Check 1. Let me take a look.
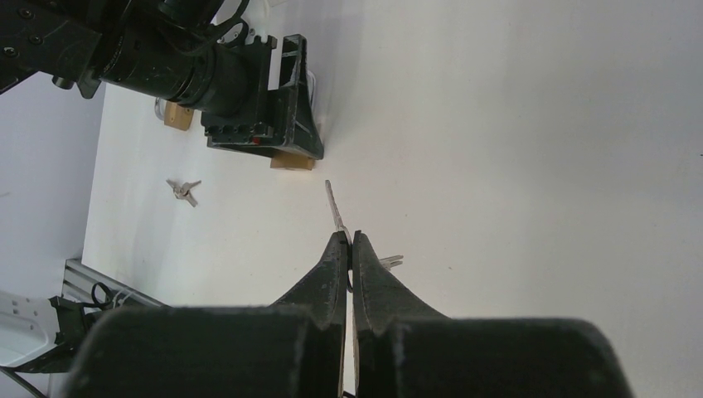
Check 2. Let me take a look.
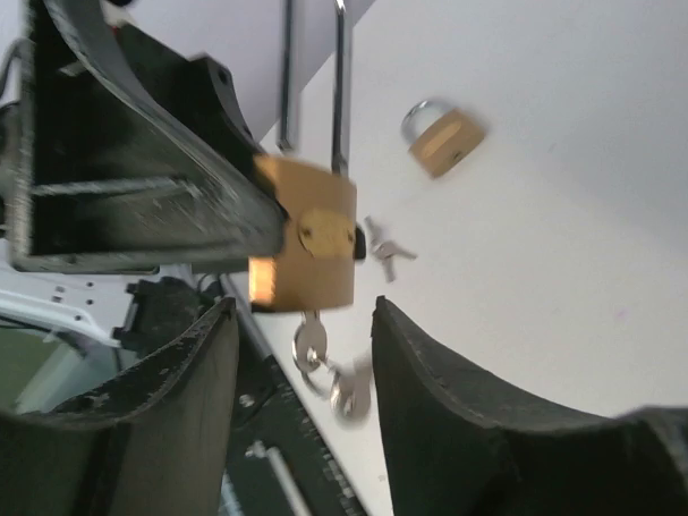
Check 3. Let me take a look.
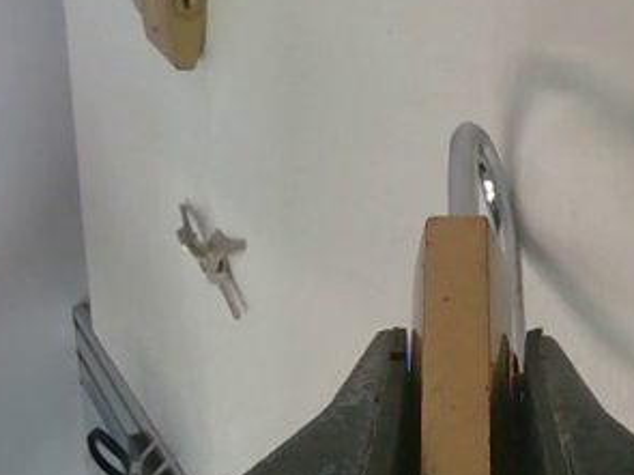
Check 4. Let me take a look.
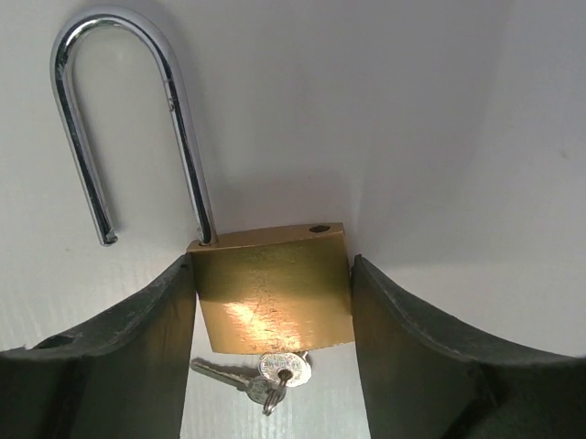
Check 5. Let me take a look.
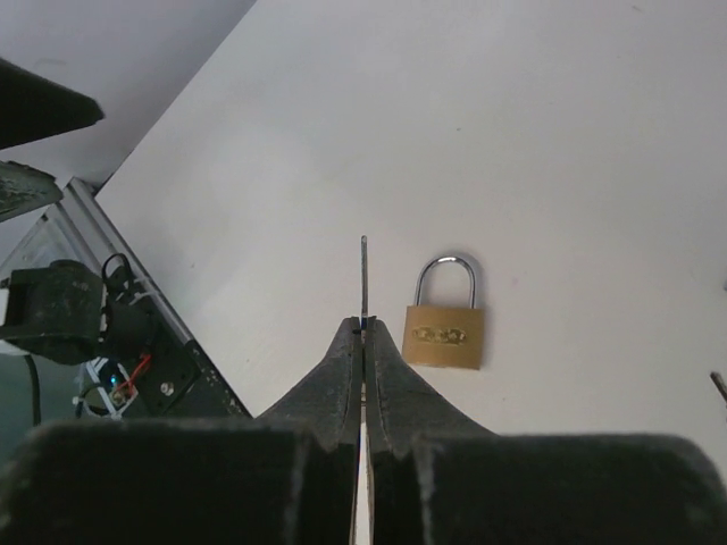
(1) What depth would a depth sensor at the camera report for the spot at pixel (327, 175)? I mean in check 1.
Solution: 38.0 centimetres
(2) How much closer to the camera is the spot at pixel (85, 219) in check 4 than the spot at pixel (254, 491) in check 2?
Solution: 33.8 centimetres
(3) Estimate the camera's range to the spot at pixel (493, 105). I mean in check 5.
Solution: 47.1 centimetres
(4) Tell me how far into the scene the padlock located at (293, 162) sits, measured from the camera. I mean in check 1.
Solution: 38.8 centimetres
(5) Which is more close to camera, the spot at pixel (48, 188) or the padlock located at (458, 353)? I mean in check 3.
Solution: the padlock located at (458, 353)
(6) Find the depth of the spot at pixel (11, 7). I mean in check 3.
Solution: 77.5 centimetres
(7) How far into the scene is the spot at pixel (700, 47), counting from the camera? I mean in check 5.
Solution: 40.6 centimetres
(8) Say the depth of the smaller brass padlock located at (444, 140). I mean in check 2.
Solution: 50.8 centimetres
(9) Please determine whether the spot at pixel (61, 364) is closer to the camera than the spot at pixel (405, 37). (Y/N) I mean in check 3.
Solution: N
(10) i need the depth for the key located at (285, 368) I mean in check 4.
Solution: 16.8 centimetres
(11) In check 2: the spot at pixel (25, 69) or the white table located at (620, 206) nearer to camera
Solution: the spot at pixel (25, 69)
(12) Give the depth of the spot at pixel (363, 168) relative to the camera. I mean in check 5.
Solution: 51.1 centimetres
